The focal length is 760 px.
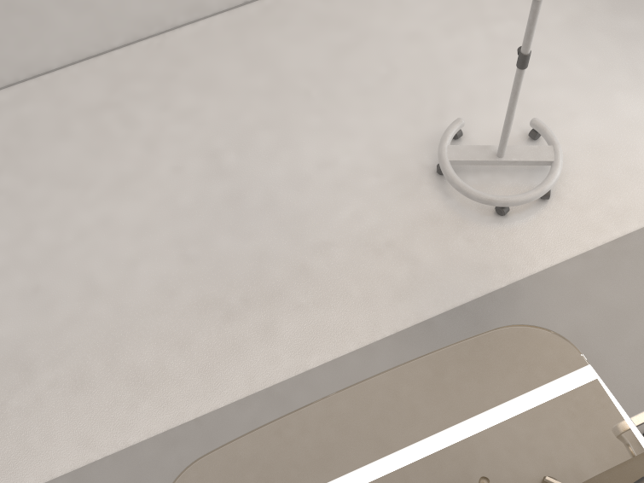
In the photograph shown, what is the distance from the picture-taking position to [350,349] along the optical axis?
306 centimetres

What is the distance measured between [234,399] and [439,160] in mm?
1380

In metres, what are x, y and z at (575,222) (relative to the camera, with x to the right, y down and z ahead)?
(1.10, -0.08, 3.31)

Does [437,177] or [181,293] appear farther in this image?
[437,177]

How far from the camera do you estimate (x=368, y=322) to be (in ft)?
10.2

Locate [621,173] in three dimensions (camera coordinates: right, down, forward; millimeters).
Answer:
(1344, -304, 3424)

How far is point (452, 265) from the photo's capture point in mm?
3230

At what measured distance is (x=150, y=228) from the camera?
11.2ft

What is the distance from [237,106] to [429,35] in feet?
3.49

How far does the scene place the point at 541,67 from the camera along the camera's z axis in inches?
149

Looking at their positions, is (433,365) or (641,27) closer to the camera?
(433,365)

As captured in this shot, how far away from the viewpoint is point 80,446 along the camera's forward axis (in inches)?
115

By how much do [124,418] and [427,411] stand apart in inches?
53.4

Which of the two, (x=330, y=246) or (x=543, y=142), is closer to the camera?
(x=330, y=246)

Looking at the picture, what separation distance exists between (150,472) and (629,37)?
308cm

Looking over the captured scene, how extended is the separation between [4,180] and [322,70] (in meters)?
1.65

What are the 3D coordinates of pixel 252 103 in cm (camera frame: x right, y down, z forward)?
(-35, -68, 377)

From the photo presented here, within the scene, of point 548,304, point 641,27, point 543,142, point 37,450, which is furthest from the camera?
point 641,27

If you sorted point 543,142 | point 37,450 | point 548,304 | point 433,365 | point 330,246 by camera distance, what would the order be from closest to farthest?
point 433,365 < point 37,450 < point 548,304 < point 330,246 < point 543,142

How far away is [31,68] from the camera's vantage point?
3903mm

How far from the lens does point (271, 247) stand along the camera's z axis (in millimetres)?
3331

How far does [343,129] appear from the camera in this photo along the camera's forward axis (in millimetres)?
3648

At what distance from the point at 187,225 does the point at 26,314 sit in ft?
2.57
